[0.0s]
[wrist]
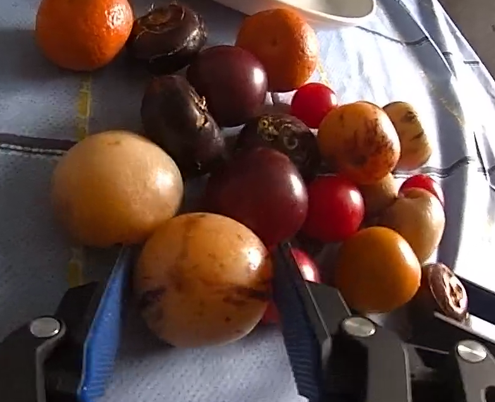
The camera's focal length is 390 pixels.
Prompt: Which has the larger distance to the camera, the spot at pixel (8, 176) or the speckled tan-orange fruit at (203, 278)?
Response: The spot at pixel (8, 176).

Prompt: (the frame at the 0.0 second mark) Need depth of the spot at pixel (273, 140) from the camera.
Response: 17.5 centimeters.

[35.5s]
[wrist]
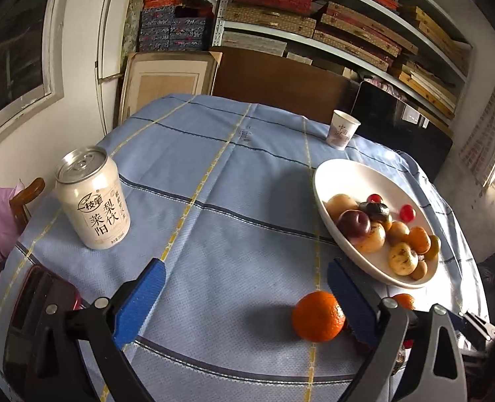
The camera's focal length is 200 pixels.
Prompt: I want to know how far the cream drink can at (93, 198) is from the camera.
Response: 12.8 centimeters.

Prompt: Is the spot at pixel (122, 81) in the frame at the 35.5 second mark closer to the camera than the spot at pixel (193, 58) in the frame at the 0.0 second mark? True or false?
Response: False.

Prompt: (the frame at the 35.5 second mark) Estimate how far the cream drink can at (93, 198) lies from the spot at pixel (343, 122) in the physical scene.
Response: 48.0 centimeters.

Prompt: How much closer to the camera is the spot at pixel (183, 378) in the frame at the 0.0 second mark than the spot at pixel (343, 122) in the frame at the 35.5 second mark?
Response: 29.0 centimeters.

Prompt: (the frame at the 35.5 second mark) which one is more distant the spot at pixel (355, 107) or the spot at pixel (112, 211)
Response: The spot at pixel (355, 107).

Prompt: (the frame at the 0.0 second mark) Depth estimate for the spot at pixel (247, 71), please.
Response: 17.3 centimeters.

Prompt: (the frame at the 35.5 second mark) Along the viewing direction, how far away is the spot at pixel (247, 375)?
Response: 11.9 centimeters.

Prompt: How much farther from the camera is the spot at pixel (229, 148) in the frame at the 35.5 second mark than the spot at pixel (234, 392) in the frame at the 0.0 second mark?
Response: 22.3 centimeters.

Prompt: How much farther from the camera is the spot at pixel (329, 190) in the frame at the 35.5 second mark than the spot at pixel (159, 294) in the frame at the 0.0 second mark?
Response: 18.6 centimeters.

